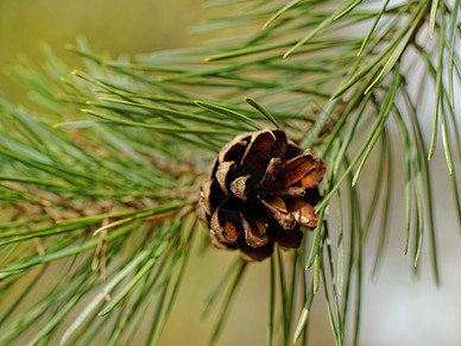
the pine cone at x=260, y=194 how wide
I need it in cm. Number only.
3.8
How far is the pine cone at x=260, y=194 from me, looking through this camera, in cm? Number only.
23.8
